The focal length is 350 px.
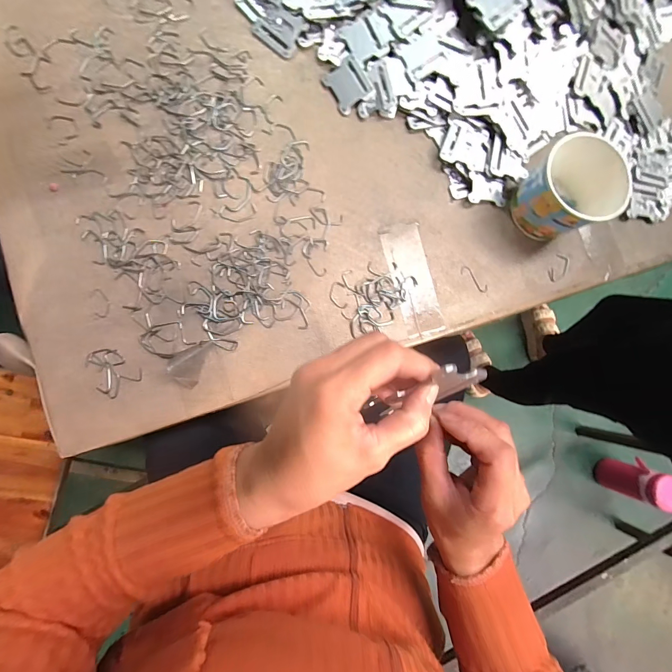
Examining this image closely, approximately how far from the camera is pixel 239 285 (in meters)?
0.364

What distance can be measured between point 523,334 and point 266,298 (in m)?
1.150

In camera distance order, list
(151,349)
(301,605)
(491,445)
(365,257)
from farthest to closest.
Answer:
(365,257), (151,349), (301,605), (491,445)

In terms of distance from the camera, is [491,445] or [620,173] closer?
[491,445]

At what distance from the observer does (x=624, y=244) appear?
0.433 meters

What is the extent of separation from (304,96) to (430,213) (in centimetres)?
19.6

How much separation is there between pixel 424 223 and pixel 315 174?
13.6 cm

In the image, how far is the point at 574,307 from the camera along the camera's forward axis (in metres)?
1.209

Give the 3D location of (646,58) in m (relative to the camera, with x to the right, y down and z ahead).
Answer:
(0.408, -0.364, 0.458)

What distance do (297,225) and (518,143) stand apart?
27.7cm

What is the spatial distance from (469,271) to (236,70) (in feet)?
1.136

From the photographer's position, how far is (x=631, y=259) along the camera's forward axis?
0.434 meters

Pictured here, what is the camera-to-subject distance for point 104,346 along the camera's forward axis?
342 mm

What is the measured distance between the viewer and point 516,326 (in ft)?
4.069

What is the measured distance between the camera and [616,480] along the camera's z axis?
1.222m

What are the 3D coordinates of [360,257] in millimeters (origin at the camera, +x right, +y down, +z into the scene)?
(27, -88, 388)

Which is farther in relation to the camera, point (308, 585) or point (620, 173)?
point (620, 173)

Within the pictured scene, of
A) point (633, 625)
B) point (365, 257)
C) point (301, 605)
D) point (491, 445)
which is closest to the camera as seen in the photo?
point (491, 445)

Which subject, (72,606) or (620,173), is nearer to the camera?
(72,606)

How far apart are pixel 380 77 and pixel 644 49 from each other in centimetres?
37.3

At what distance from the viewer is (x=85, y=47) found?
36.8 cm

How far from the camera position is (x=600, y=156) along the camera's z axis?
366 mm

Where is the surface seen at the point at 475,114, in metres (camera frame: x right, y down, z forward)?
(0.159, -0.254, 0.400)
